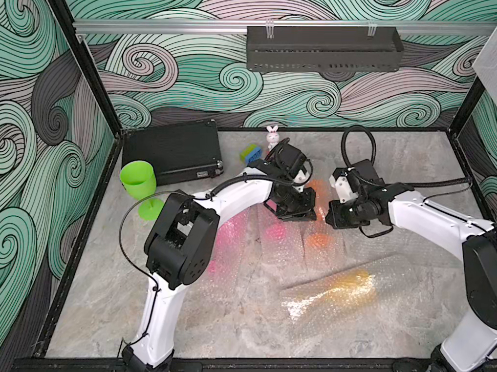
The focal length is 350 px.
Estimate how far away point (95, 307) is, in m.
0.85
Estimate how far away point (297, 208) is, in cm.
84.5
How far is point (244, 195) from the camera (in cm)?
63.9
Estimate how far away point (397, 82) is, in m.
1.14
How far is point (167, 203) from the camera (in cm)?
56.3
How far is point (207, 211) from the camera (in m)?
0.56
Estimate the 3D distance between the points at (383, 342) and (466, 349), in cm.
24.3
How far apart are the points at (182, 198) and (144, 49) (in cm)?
65.8
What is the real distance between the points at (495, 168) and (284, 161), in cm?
70.0
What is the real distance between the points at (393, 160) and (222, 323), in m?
0.72
